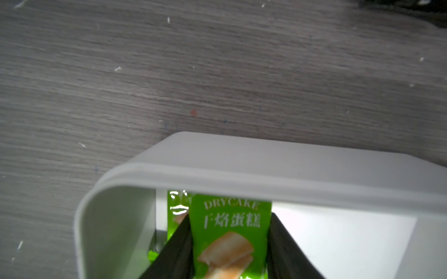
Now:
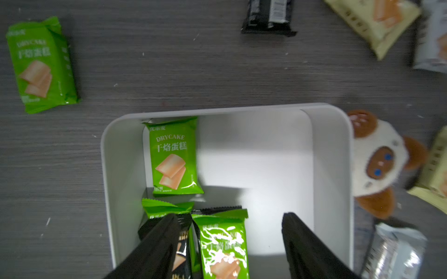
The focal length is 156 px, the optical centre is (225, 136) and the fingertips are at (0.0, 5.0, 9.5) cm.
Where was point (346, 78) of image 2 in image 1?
out of view
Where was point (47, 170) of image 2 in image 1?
[14, 182]
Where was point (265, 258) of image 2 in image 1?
out of view
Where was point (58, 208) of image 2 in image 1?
[32, 231]
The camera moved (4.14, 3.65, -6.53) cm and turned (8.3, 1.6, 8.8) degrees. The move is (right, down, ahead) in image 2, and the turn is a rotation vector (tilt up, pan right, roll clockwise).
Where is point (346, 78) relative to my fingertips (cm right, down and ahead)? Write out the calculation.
Same point in image 1: out of view, so can't triangulate
Estimated depth: about 17.1 cm
Right of the camera: about 13.3 cm
Down from the camera: about -5.9 cm
Offset = (right, down, depth) - fingertips = (13.3, -5.9, 17.1) - (0.0, 5.0, 9.5) = (13.3, -10.9, 7.6) cm
If I closed now, would that point be between the fingertips? no
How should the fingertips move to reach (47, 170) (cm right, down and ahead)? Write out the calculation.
Same point in image 1: (14, 182)
Lens distortion: small
Corrected for the turn = (14, 182) rotated by (-8.3, -1.6, -8.8) degrees = (-3, 247)
Shift in y = 247 - 170 = 77 px
Pixels from centre = 247 - 136 = 111 px
Depth = (focal length * move down - pixels from centre * move ahead) / shift = (156 * 3.65 - 111 * (-6.53)) / 77 = (569.4 - (-724.83)) / 77 = 1294.23 / 77 = 16.8 cm
Right of the camera: about -19.2 cm
Down from the camera: about 3.5 cm
Offset = (right, down, depth) - fingertips = (-19.2, 3.5, 16.8) - (0.0, 5.0, 9.5) = (-19.2, -1.5, 7.3) cm
If I closed now, would that point be between the fingertips? no
